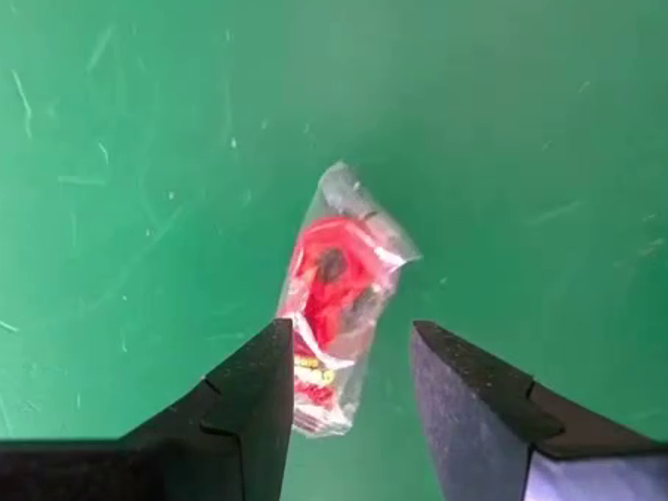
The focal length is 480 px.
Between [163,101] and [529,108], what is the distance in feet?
0.358

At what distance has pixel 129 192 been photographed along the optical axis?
14.4cm

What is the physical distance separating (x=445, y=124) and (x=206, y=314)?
0.094 m

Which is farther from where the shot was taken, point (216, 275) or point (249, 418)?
point (216, 275)

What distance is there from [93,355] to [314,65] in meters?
0.115

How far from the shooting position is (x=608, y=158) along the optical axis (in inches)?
5.88

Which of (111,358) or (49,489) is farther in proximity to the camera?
(111,358)

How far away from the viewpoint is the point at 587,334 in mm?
158

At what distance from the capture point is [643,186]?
0.496ft

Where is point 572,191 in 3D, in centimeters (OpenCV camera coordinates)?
(7.3, -1.8, 15.0)

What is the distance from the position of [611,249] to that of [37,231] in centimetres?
17.9

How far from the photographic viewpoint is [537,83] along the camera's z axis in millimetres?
145

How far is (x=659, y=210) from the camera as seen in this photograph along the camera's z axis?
153mm

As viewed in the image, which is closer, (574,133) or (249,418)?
(249,418)

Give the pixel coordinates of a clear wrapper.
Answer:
(333, 294)

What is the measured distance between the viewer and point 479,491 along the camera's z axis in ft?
0.243

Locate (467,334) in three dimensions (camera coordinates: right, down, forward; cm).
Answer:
(4.3, 2.7, 15.6)

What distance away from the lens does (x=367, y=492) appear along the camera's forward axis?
16.3cm
